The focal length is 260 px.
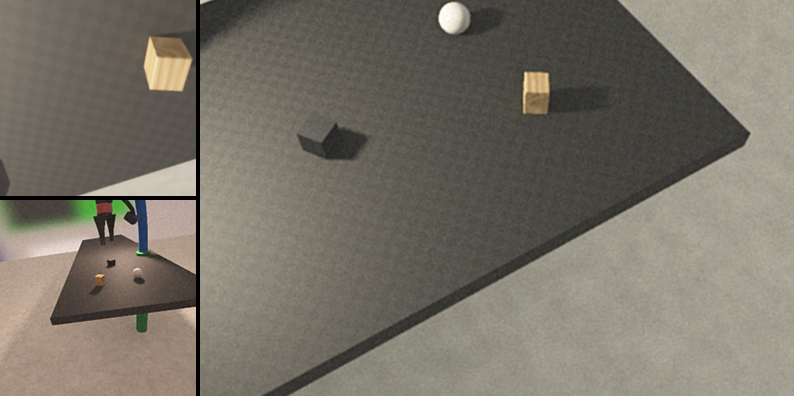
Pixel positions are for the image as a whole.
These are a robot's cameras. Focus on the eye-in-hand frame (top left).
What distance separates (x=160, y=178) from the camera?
140.1 cm

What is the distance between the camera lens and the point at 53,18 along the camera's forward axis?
22.4cm

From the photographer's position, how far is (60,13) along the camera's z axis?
0.221 m

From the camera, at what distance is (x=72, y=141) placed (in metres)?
0.316

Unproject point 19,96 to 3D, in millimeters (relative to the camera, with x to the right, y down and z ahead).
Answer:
(-83, -2, 275)

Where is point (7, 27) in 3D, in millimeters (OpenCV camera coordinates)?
(-80, -63, 230)

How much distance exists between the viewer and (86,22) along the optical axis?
0.740 feet

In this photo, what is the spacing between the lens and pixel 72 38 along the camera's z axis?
23.5 cm

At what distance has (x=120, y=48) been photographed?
240 mm

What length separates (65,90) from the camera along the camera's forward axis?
0.270m

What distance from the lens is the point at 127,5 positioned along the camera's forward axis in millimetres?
216
